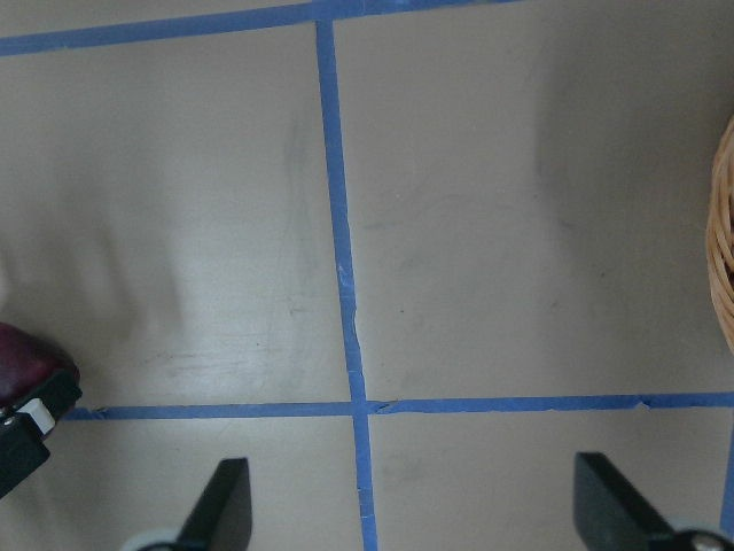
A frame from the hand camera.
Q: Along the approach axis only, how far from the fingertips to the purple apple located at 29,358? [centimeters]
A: 18.1 cm.
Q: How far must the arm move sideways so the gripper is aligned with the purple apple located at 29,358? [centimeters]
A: 23.2 cm left.
